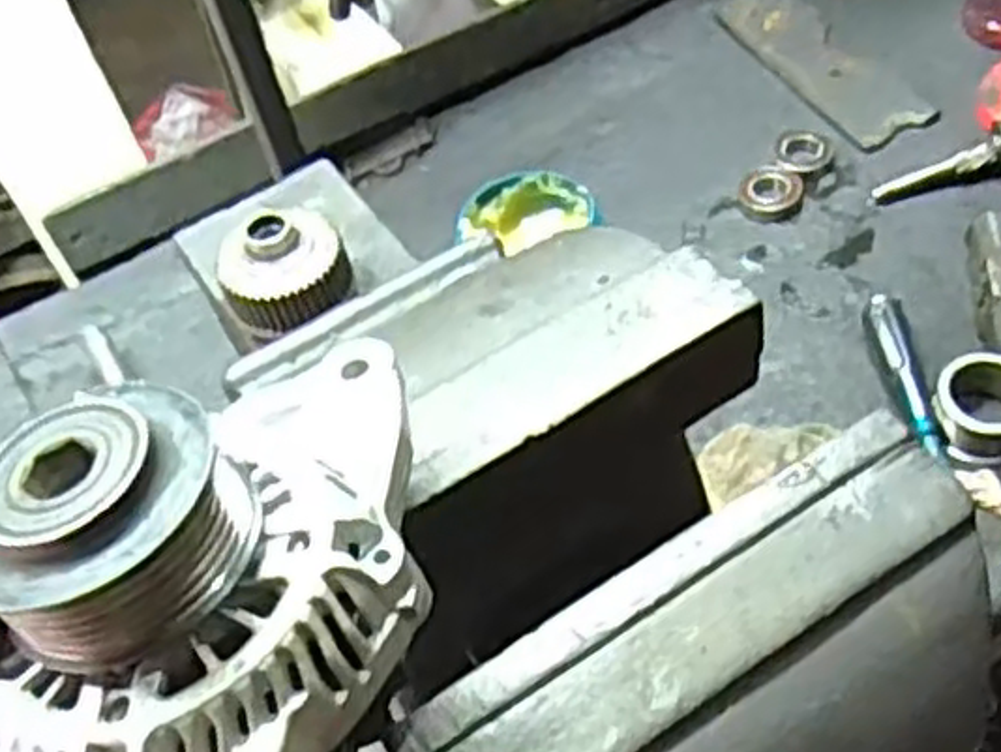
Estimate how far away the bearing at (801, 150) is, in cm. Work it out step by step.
Opposite edges: (775, 153), (834, 153)
Physical span ~ 4.2 cm
Span in the image = 834 - 775 = 59 px
Focal length ~ 1190 px
Distance from the camera = focal length * physical span / span in the image = 1190 * 4.2 / 59 = 84.7 cm
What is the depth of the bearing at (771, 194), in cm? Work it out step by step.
Opposite edges: (738, 192), (805, 192)
Physical span ~ 4.6 cm
Span in the image = 805 - 738 = 67 px
Distance from the camera = focal length * physical span / span in the image = 1190 * 4.6 / 67 = 81.7 cm
